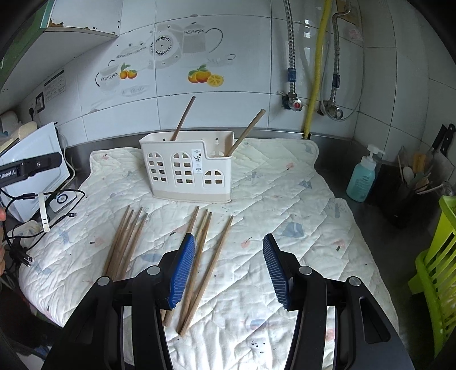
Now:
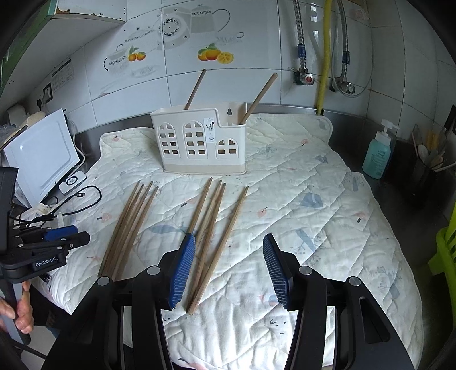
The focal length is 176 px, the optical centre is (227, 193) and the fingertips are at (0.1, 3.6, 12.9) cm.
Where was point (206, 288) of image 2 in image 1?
[195, 314]
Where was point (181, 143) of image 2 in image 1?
[169, 171]
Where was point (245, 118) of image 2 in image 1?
[232, 150]
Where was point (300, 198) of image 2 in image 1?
[282, 228]
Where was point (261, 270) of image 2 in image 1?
[243, 298]
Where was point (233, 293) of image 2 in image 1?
[219, 317]
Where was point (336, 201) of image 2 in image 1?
[317, 230]
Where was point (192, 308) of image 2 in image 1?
[183, 331]
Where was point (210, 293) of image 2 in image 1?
[198, 318]
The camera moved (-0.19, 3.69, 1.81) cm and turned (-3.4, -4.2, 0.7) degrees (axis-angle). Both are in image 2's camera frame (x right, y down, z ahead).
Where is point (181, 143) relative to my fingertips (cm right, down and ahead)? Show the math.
Match in image 1: (169, 171)
Lens distortion: too large to triangulate
Depth ~ 33.6 cm
Right of the camera ~ -9.3 cm
Down from the camera ~ -10.2 cm
From the fingertips = (right, down, depth) - fingertips = (-9.3, -10.2, 33.6) - (0.1, 3.6, 12.9) = (-9.4, -13.8, 20.7) cm
Between the fingers? no
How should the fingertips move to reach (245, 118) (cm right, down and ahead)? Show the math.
Match in image 1: (232, 150)
Lens distortion: too large to triangulate
Depth ~ 29.2 cm
Right of the camera ~ 3.3 cm
Down from the camera ~ -13.3 cm
From the fingertips = (right, down, depth) - fingertips = (3.3, -13.3, 29.2) - (0.1, 3.6, 12.9) = (3.2, -16.9, 16.3) cm
Between the fingers? no
